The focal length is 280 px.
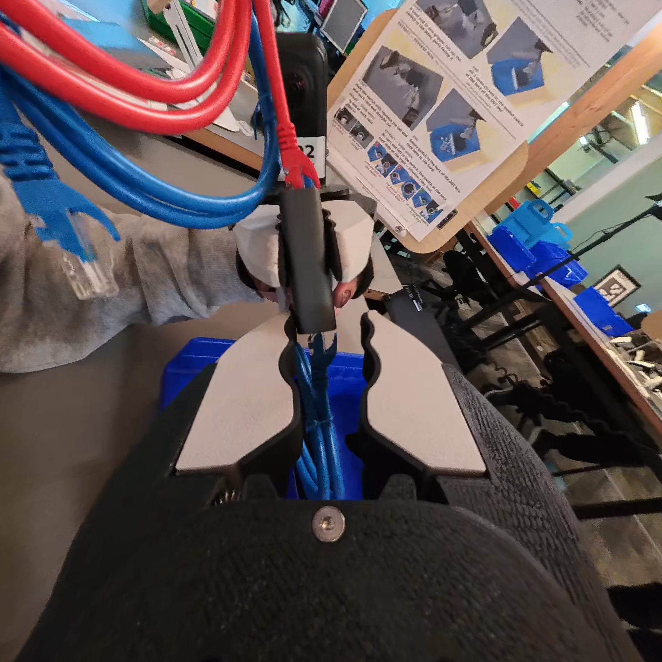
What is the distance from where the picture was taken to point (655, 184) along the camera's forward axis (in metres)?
2.682

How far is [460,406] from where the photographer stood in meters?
0.078

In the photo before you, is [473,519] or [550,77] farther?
[550,77]

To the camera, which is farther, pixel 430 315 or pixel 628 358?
pixel 628 358

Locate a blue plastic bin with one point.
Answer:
(186,361)

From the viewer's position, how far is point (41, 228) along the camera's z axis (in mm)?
66

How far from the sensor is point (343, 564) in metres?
0.045

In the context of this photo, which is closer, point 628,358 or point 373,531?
point 373,531

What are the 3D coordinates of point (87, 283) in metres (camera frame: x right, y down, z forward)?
(-0.066, -0.013, 0.075)

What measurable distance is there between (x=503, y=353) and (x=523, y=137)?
3.002 metres

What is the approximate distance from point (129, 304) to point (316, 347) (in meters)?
0.231

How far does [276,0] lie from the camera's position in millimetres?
2863

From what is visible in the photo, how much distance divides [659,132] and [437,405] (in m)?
4.418

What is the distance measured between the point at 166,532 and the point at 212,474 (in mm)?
12

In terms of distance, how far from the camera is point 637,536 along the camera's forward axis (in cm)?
241.6

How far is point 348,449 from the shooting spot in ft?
1.286

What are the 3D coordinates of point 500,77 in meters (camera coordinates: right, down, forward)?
(0.259, -0.386, 0.423)

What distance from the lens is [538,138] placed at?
2.236 metres
